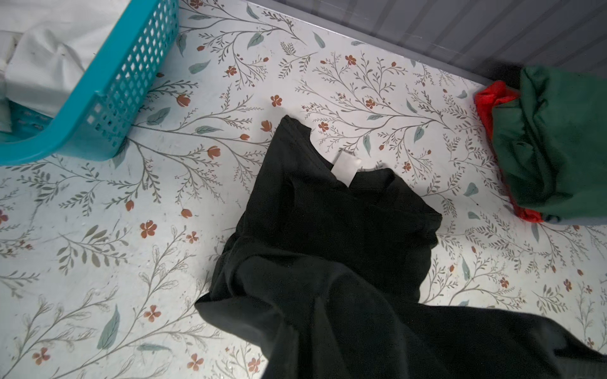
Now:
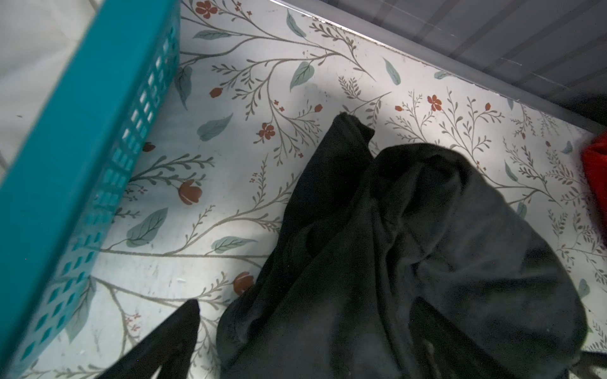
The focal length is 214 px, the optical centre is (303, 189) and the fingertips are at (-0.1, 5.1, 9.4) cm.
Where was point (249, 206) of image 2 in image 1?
[219, 110]
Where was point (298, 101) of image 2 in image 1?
[252, 55]
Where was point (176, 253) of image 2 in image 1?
[174, 131]
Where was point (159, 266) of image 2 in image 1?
[164, 136]
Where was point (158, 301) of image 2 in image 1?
[163, 154]
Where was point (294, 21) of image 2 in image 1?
[251, 9]
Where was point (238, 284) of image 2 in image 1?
[211, 152]
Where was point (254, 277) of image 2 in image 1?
[220, 149]
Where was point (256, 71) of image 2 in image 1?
[225, 37]
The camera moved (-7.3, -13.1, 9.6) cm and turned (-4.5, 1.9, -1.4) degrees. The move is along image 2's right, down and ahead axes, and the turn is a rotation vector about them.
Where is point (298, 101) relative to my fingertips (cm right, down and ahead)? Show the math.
Same point in image 1: (252, 55)
Lens distortion: small, but non-square pixels can throw off triangulation
Estimated depth ≈ 19.0 cm
Right of the camera ≈ -0.4 cm
Down from the camera ≈ -7.4 cm
From the fingertips = (right, down, depth) - fingertips = (-0.4, -7.4, 19.0) - (-0.1, 5.1, 9.4) = (-0.3, -12.5, 9.6) cm
Between the fingers? no
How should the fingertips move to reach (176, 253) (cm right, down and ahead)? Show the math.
Same point in image 1: (174, 131)
Lens distortion: small
With the camera's turn undone = (174, 131) rotated by (4.5, -1.9, 1.4) degrees = (162, 108)
Parallax in y = 108 - 253 = -145 px
Pixels from centre = 108 - 189 = -81 px
Depth = (focal length * move down - pixels from centre * move ahead) / parallax = (214 * (-13.1) - (-81) * 9.6) / (-145) = (-2803.4 - (-777.6)) / (-145) = -2025.8 / (-145) = 14.0 cm
Right of the camera ≈ -8.4 cm
Down from the camera ≈ 3.9 cm
From the fingertips = (right, down, depth) - fingertips = (-8.4, 3.9, 14.0) - (-0.1, 5.1, 9.4) = (-8.3, -1.2, 4.6) cm
Between the fingers? no
